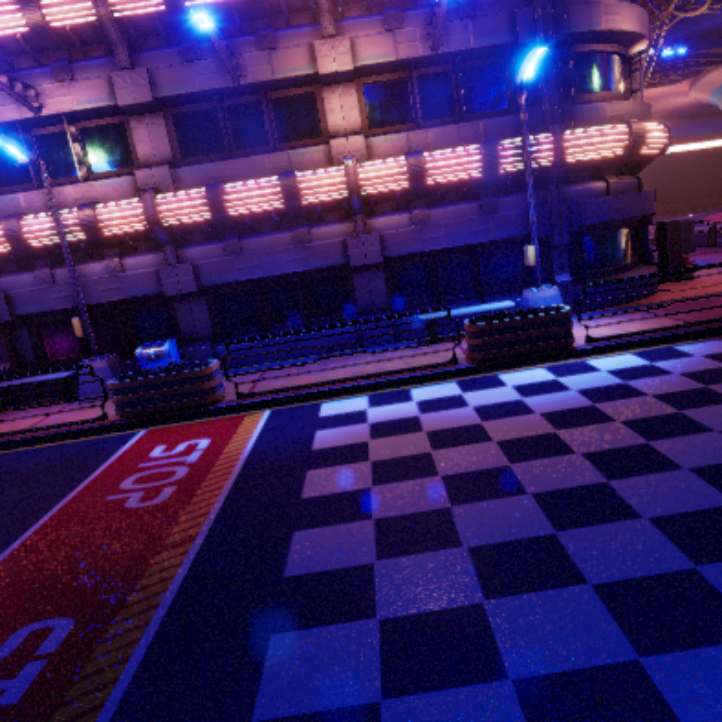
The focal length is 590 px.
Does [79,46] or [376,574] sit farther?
[79,46]

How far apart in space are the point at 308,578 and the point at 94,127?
14.6 m

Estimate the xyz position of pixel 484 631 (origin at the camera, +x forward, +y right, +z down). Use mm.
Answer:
(4468, 980, 2136)

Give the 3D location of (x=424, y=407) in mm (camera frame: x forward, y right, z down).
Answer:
(10575, 1173, 881)

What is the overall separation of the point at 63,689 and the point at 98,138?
14.8 meters

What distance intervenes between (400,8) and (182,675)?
15.4 m

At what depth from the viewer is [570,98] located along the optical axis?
51.3 feet

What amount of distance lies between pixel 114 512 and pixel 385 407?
4.93 m

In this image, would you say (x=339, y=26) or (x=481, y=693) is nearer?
(x=481, y=693)

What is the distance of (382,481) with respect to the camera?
7674mm

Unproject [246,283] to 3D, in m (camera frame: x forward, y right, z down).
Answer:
(16.43, -3.11, -2.08)

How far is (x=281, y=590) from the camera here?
218 inches

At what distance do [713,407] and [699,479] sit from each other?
2476 mm

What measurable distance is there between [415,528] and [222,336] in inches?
463

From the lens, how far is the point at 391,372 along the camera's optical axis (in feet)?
41.5

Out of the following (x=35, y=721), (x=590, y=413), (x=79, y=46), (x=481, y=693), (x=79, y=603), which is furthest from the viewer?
(x=79, y=46)

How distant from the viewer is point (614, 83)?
650 inches

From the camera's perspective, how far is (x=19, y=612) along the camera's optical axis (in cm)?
599

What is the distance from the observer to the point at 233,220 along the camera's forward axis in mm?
15497

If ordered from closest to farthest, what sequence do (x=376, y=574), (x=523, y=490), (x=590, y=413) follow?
(x=376, y=574), (x=523, y=490), (x=590, y=413)

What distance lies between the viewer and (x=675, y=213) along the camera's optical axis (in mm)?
75355

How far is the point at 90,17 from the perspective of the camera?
14.2 metres

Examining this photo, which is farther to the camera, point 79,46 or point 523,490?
point 79,46
